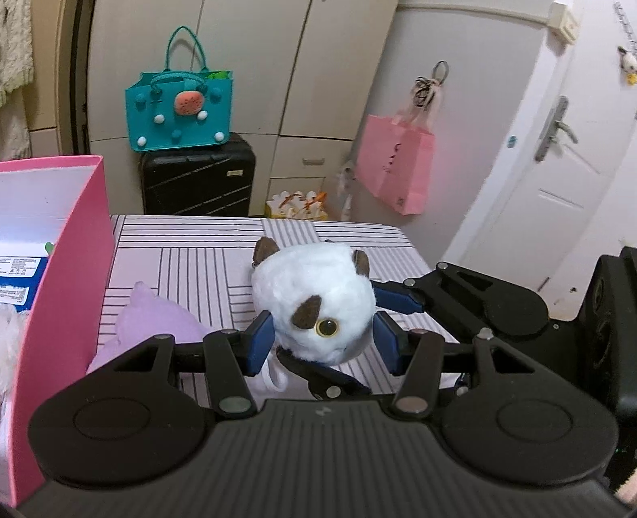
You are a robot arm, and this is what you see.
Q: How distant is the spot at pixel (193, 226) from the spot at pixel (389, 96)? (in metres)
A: They're about 0.957 m apart.
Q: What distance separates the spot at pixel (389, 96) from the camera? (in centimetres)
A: Close to 99.2 cm.
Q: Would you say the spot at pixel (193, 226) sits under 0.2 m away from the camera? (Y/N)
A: N
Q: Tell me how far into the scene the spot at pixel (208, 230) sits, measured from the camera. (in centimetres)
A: Estimated at 34.6 cm.
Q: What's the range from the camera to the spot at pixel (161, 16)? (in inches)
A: Roughly 22.5 in from the viewpoint.
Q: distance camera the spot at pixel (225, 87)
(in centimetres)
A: Estimated at 68.1 cm.
